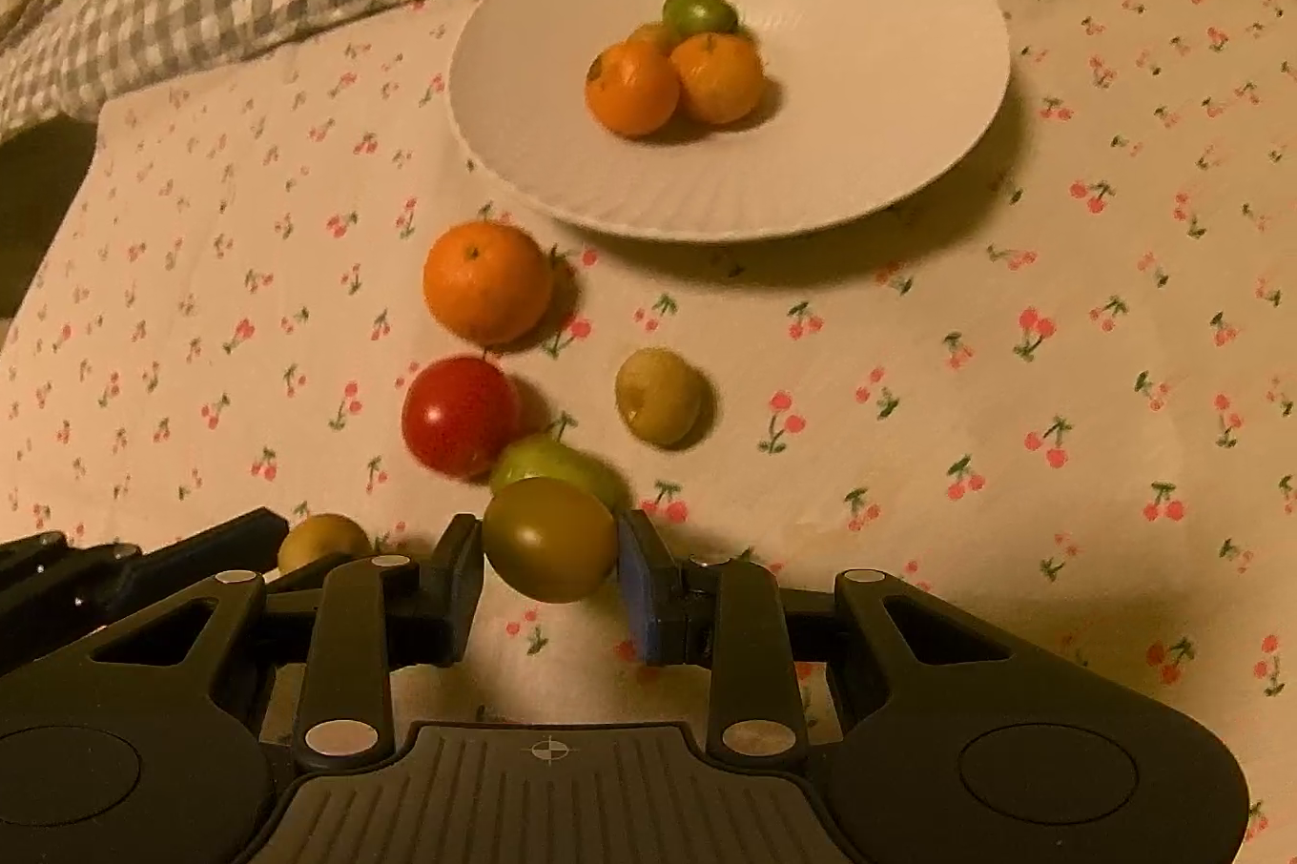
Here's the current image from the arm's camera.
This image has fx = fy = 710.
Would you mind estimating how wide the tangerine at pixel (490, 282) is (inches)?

Around 1.7in across.

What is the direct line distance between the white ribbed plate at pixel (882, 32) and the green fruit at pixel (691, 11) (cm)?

Around 7.8cm, point to point.

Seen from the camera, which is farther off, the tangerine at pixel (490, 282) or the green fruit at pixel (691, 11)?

That would be the green fruit.

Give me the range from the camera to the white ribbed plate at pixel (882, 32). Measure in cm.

Looks like 23.9cm.

